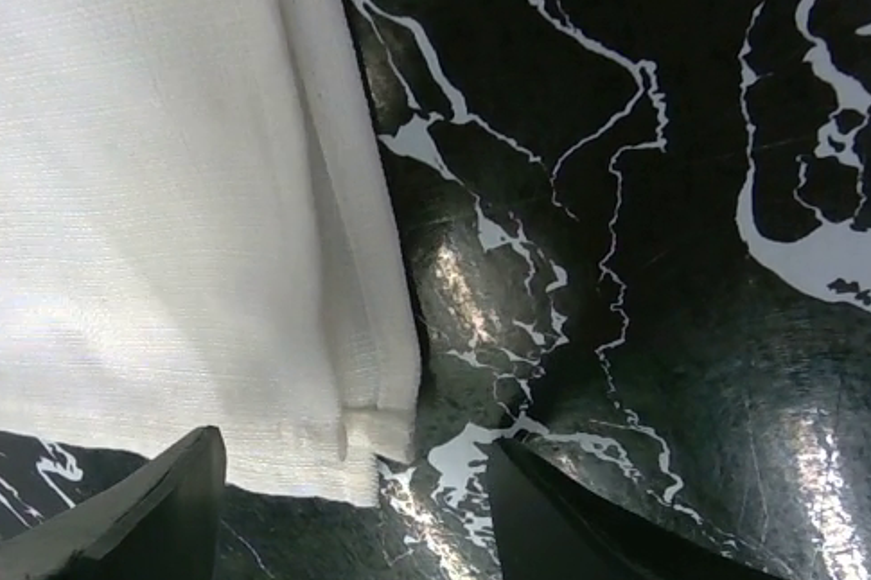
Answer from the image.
Input: Determine if the cloth at (85,209) is positioned left of the end effector.
Output: yes
Input: How deep is the cloth at (85,209) relative to the fingertips, in the gripper's pointing direction in mm? No need to be exact.
Output: 37 mm
